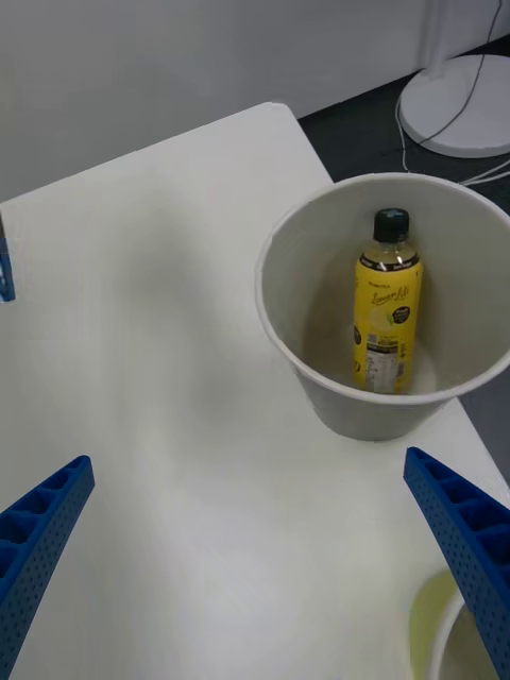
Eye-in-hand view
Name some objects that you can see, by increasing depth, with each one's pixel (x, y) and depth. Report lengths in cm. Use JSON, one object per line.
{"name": "white bucket", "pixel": [462, 238], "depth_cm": 36.9}
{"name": "yellow bottle", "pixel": [389, 272], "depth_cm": 38.6}
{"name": "white lamp base", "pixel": [427, 103], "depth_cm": 172.3}

